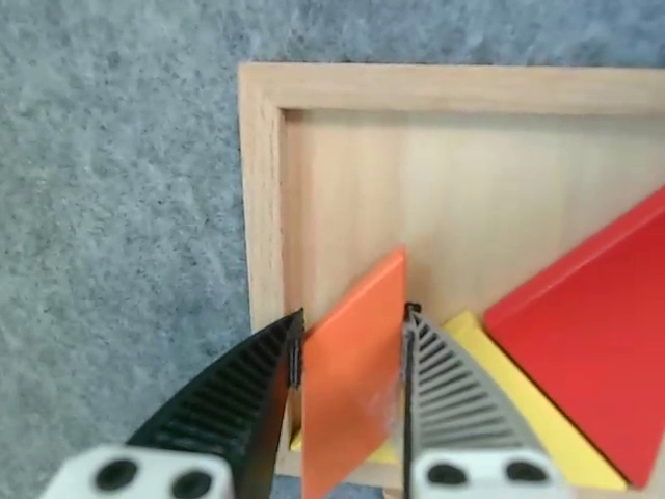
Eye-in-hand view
How far from the spot at pixel (86, 384) is the spot at pixel (144, 250) (mm)? Digits only.
=> 58
I need to know which of the spot at pixel (86, 384) and the spot at pixel (278, 252) is farther from the camera.
=> spot at pixel (86, 384)
What is the Euclidean distance between the spot at pixel (109, 58) and the spot at pixel (278, 252) (mm)? Digits only.
=> 65
depth of the spot at pixel (443, 312)
Measure in mm. Digits only.
=> 128
